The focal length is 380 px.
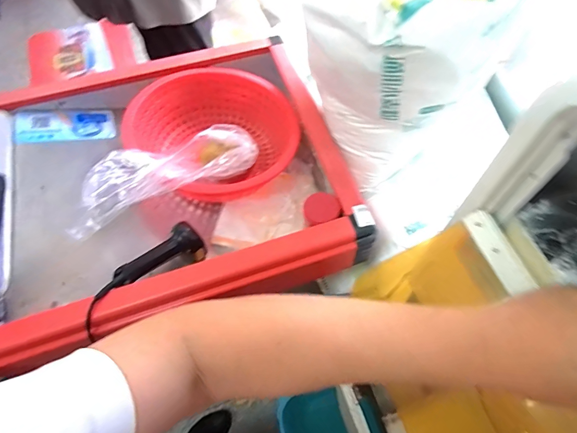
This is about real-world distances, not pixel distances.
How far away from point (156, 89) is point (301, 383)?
73.8cm

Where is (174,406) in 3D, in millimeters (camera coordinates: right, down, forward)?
(-76, 127, 260)

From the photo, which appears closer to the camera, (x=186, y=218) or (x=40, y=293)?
(x=40, y=293)

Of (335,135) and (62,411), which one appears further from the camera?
(335,135)

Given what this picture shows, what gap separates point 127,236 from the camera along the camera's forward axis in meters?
0.78

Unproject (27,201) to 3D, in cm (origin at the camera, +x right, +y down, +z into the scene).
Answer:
(-47.1, -2.7, 72.7)

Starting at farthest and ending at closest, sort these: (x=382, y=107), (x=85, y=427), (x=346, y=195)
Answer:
1. (x=346, y=195)
2. (x=382, y=107)
3. (x=85, y=427)

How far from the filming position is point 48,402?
219mm

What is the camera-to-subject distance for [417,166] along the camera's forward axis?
79.4 centimetres

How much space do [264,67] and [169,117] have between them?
0.805ft

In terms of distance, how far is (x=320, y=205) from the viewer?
675 millimetres

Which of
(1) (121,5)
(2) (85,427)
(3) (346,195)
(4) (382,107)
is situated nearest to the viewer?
(2) (85,427)

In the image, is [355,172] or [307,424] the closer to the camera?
[355,172]

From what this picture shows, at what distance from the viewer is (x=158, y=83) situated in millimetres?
828

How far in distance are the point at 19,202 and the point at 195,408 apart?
632 mm

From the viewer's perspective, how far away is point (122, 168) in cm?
66.0

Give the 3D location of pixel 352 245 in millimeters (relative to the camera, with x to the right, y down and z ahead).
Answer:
(111, 50, 648)

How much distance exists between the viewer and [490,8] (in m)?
0.46

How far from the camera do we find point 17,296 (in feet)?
2.07

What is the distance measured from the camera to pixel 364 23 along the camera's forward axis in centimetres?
47.9

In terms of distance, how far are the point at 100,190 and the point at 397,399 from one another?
600 mm

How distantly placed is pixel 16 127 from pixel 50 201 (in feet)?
0.66

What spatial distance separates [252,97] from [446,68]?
1.728ft
